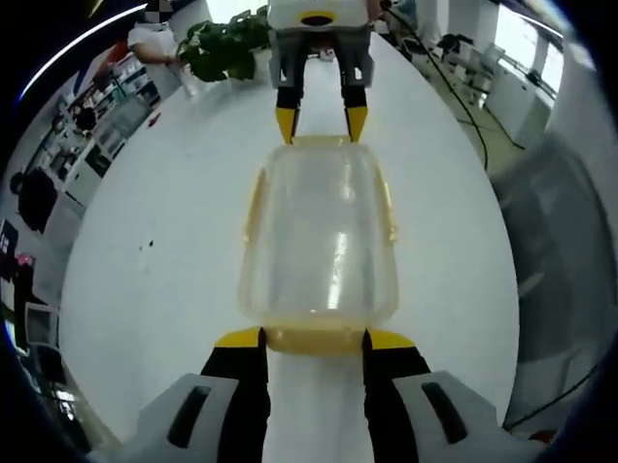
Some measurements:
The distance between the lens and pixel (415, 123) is 33 cm.
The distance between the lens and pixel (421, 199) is 25 cm.
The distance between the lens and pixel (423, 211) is 24 cm.
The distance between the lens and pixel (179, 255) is 26 cm.
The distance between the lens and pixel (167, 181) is 35 cm.
